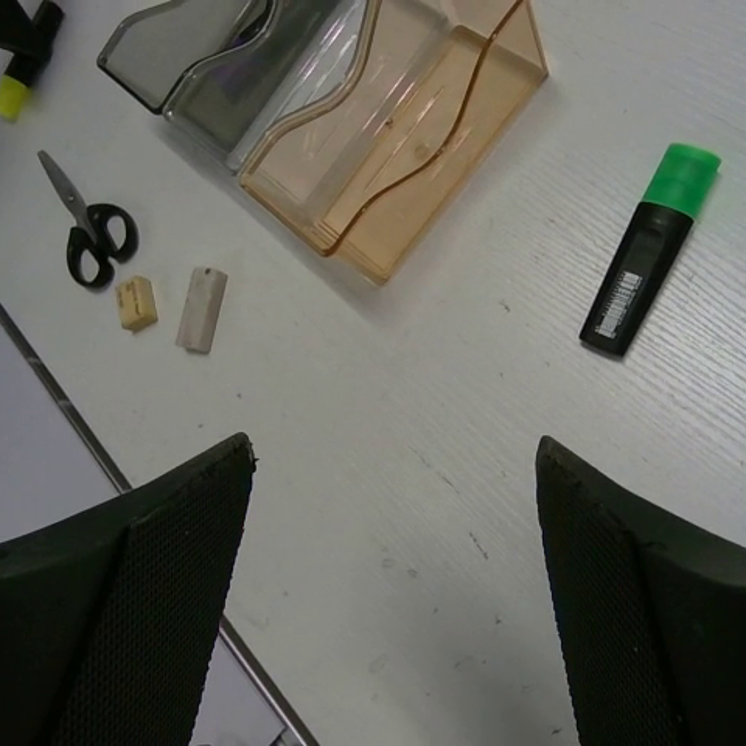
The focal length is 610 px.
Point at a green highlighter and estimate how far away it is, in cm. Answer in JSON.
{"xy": [683, 182], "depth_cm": 28.4}
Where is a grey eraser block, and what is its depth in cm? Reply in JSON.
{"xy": [205, 294], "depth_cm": 39.6}
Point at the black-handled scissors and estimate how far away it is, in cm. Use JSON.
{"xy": [92, 237], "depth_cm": 45.3}
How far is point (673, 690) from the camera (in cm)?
6.9
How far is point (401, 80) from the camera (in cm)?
37.5
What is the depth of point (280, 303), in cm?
38.3
